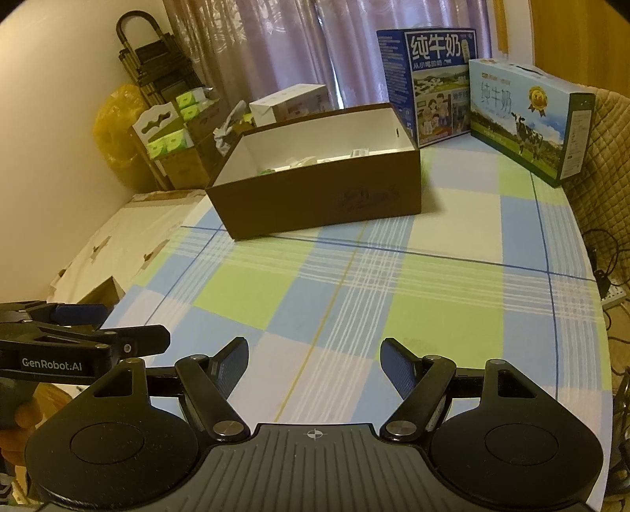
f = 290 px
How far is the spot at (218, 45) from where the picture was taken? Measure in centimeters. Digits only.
140.0

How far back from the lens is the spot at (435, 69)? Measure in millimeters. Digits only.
475

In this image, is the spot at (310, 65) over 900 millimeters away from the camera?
yes

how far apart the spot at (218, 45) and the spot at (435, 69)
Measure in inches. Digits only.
64.6

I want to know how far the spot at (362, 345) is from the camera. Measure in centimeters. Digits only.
33.7

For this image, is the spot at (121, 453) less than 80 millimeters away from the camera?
yes

